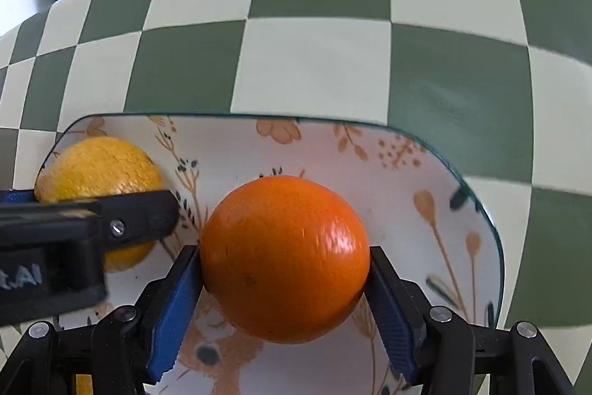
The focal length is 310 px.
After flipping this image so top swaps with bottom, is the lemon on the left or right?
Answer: left
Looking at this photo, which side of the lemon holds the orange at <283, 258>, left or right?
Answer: right
